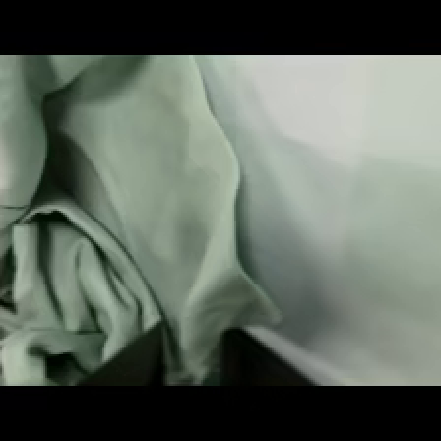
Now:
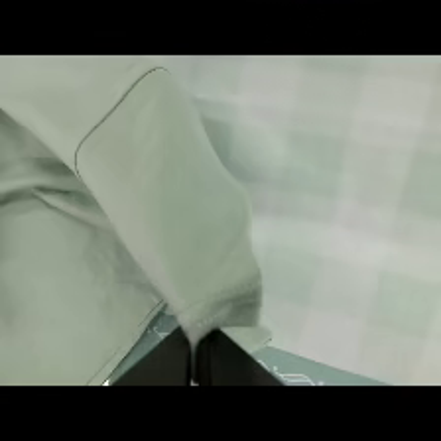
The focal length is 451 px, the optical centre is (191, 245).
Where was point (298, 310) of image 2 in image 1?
out of view
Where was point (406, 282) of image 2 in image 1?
out of view
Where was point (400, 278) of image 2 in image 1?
out of view
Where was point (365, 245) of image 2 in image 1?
out of view
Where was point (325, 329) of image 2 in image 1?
out of view
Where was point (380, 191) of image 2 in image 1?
out of view
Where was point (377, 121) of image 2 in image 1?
out of view
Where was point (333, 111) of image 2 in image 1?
out of view
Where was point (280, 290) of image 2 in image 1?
out of view
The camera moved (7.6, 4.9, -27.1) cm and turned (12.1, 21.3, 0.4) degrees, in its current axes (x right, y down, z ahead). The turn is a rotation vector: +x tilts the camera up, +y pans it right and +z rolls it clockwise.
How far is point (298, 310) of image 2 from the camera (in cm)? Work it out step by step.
In image 1: out of view, so can't triangulate
Depth ≈ 34.0 cm
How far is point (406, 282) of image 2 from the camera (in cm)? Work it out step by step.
In image 1: out of view, so can't triangulate
Depth ≈ 30.8 cm
